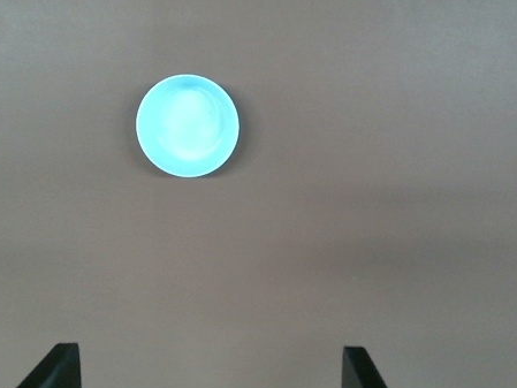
Prompt: How do I reposition the tool tip sideways and up or down so it's aimed at the blue bowl at [187, 116] (millimetres)? Return JSON. Positive means left and up.
Response: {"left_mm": 58, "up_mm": 110}

Prompt: Going 700 mm along the direction the fingers point: short of the blue bowl at [187, 116] still? Return JSON.
Response: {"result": false}

